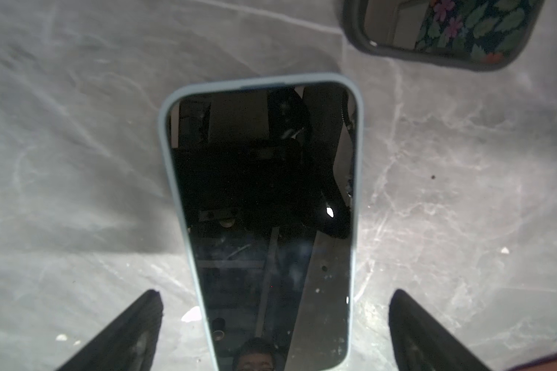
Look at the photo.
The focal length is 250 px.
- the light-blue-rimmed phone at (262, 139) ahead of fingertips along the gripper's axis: 3 centimeters
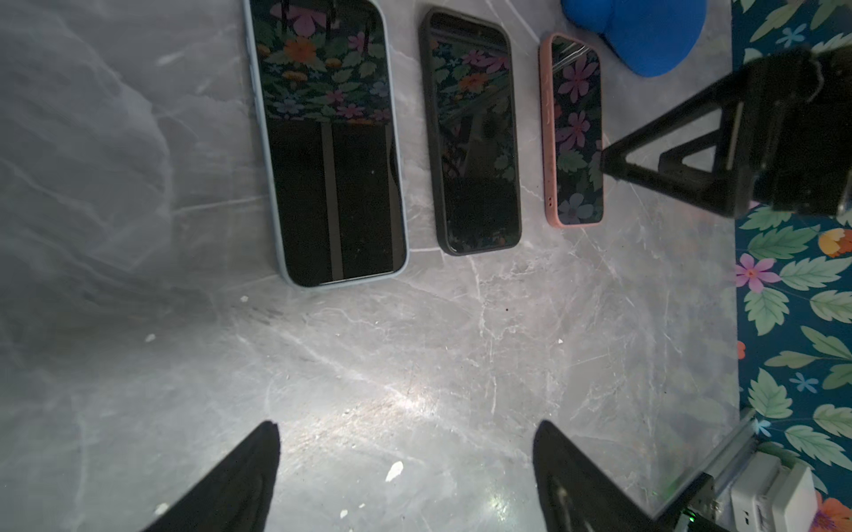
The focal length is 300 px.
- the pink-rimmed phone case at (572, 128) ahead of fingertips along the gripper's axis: 23 centimeters
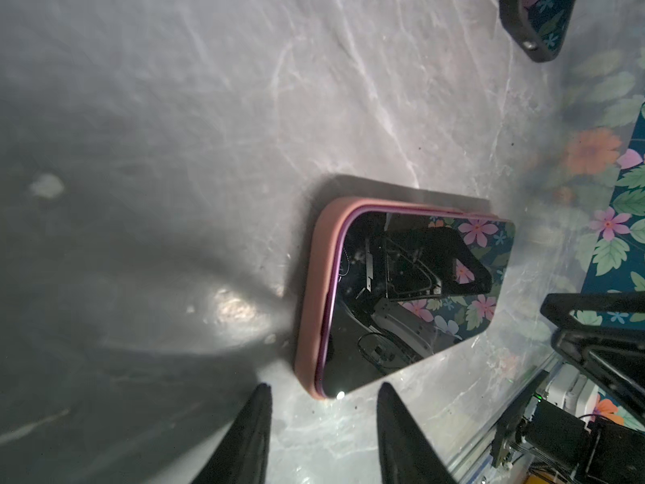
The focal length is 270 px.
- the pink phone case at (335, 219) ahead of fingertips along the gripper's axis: 2 centimeters
